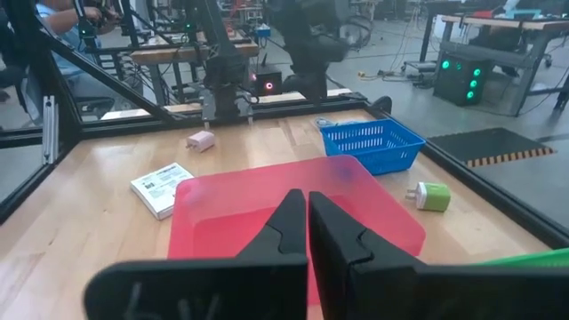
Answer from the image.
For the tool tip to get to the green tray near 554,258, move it 0.253 m right, 0.134 m down and 0.133 m forward.
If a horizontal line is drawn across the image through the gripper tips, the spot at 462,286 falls below it.
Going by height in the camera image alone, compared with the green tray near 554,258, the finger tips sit higher.
